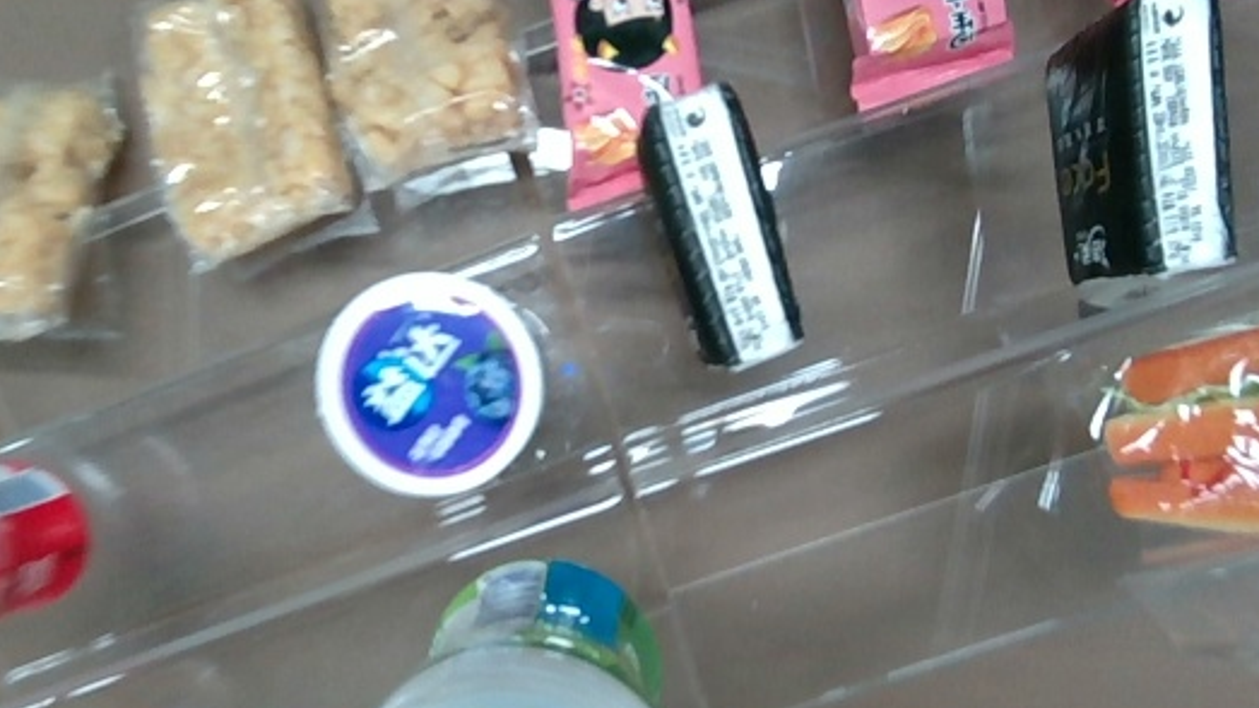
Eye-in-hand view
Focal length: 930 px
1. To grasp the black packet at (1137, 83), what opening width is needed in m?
Probably around 0.046 metres.
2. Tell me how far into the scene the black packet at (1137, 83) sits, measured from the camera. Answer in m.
Estimated at 0.245 metres.
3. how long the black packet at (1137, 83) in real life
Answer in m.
I'd say 0.073 metres.
